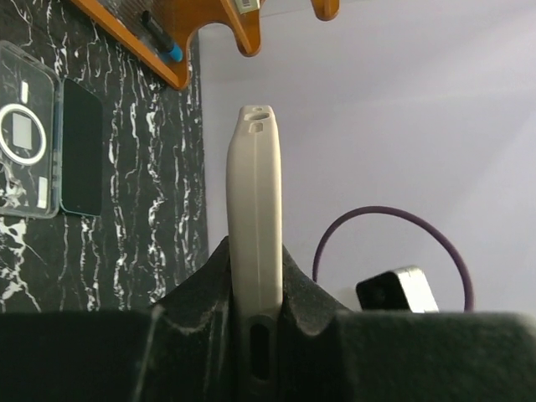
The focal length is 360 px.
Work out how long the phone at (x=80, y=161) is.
~14.5 centimeters
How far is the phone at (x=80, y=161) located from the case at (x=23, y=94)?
~8.7 centimeters
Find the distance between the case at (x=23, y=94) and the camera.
~33.4 centimeters
